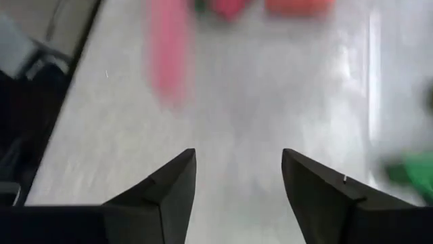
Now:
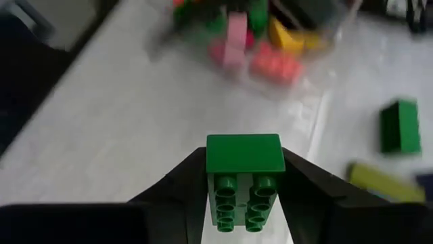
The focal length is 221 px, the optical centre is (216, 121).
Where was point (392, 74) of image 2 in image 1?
out of view
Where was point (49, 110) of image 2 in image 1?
[63, 129]
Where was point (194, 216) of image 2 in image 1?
on the gripper
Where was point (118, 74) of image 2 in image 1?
[116, 74]
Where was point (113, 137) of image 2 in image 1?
[124, 139]
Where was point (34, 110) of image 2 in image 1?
[51, 133]
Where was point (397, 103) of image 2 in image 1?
out of view
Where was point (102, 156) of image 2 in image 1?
[117, 161]
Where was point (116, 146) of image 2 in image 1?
[128, 147]
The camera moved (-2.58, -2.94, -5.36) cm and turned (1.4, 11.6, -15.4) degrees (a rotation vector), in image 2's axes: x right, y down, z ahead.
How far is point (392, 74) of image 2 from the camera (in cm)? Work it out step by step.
Match in image 1: out of view, so can't triangulate
Estimated depth ≈ 30.1 cm
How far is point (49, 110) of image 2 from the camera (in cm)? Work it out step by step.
Match in image 1: (63, 129)
Lens distortion: small
Without the rotation = (63, 129) rotated by (-1.4, -11.6, 15.4) degrees = (-11, 81)
Disparity in x = -11 - 49 = -60 px
Pixels from centre = -11 - 216 = -227 px
Depth = (focal length * move right - pixels from centre * move ahead) / disparity = (221 * (-2.58) - (-227) * (-5.36)) / (-60) = (-570.18 - 1216.72) / (-60) = -1786.9 / (-60) = 29.8 cm
